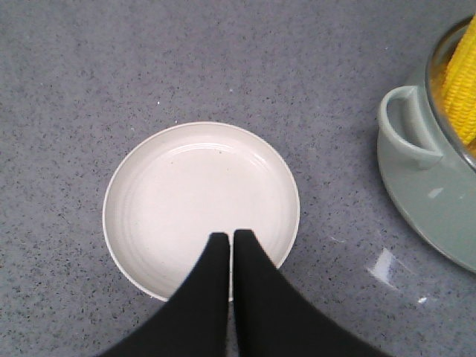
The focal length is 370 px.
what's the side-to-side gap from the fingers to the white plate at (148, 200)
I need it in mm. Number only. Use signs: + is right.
-79
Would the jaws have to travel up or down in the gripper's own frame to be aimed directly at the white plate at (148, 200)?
down
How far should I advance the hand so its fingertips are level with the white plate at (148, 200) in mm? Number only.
248
